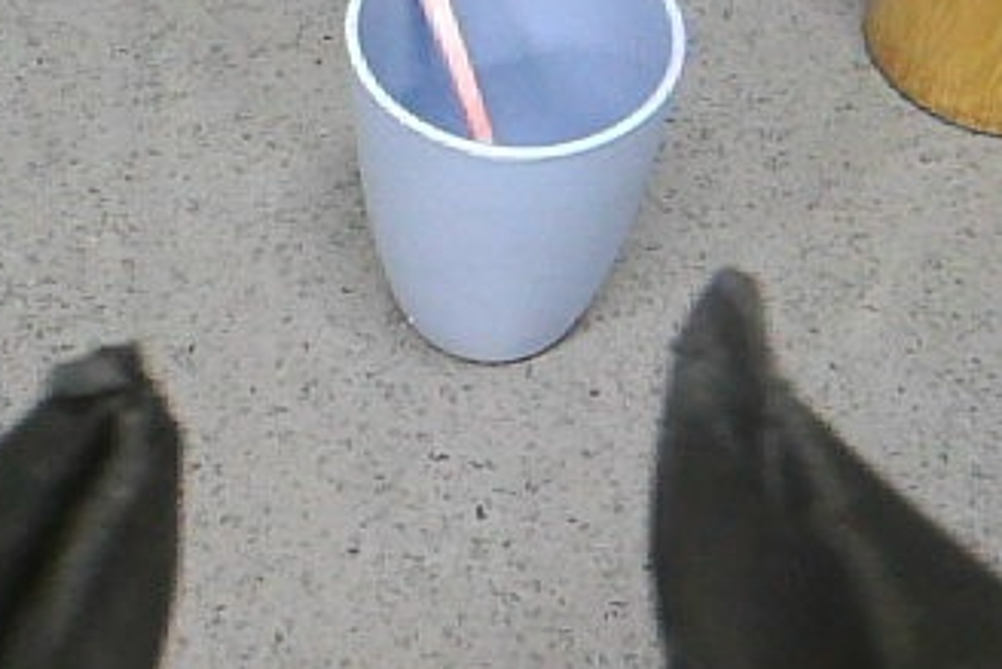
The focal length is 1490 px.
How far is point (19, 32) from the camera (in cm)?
48.3
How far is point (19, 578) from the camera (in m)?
0.09
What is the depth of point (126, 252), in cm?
42.7
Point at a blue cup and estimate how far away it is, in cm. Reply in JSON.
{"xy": [499, 233], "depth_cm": 34.2}
